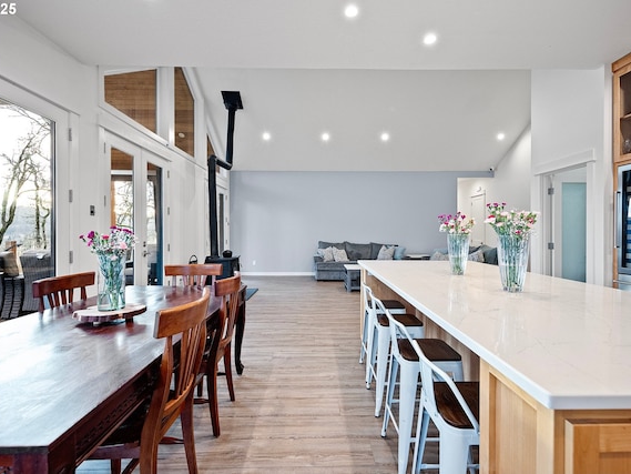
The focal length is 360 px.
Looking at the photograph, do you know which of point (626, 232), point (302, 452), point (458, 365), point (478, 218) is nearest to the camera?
point (458, 365)

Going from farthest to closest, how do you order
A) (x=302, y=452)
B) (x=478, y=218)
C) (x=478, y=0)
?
1. (x=478, y=218)
2. (x=478, y=0)
3. (x=302, y=452)

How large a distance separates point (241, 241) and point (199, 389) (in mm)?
6792

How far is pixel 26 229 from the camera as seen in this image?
106 inches

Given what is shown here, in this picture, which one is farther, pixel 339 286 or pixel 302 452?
pixel 339 286

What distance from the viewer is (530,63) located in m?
3.16

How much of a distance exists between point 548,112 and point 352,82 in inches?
137

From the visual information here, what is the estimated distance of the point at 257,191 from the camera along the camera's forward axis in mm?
9218

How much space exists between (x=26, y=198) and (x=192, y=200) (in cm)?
390

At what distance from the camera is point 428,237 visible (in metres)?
9.26

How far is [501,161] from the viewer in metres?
8.51

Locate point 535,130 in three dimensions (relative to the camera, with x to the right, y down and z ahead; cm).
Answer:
(280, -136, 453)

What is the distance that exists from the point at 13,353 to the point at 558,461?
1.68m

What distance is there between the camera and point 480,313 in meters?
1.37

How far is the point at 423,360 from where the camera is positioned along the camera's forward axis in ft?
3.87

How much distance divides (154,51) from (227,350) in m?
2.48

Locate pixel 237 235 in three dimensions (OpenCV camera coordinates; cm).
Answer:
(-198, -3, 920)

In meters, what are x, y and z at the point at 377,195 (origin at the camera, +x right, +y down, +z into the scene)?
(1.61, -1.06, 9.27)

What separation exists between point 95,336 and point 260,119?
6.61m

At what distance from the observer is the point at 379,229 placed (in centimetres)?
930

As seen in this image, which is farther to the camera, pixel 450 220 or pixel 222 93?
pixel 222 93

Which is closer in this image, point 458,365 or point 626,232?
point 458,365

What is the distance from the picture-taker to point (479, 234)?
9.27 metres
